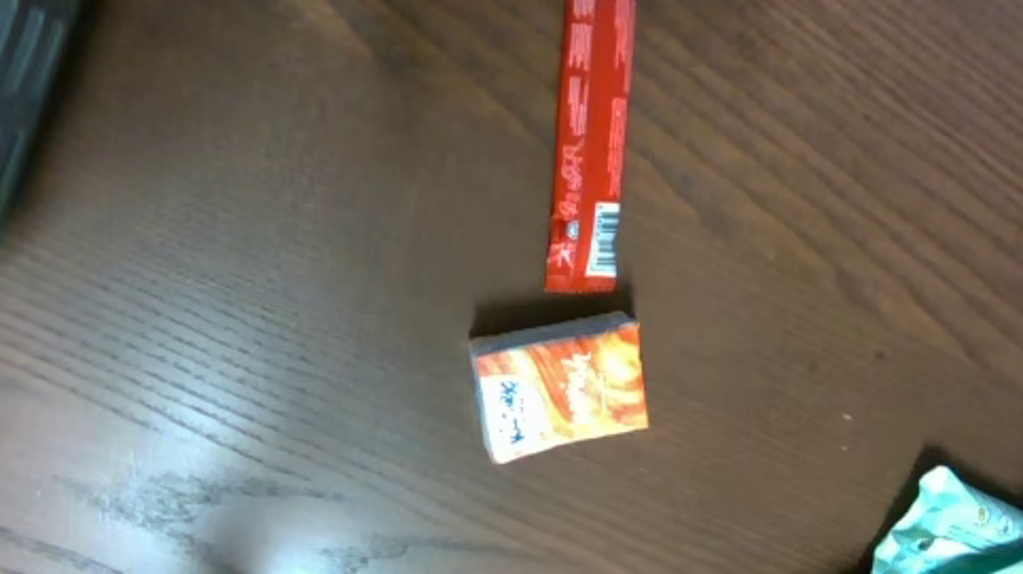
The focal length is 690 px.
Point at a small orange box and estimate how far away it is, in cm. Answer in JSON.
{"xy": [560, 371], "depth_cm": 29.5}
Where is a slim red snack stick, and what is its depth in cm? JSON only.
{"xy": [598, 39], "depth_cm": 28.1}
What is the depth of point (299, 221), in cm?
28.9
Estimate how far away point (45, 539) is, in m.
0.307
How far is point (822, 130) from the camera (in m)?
0.317
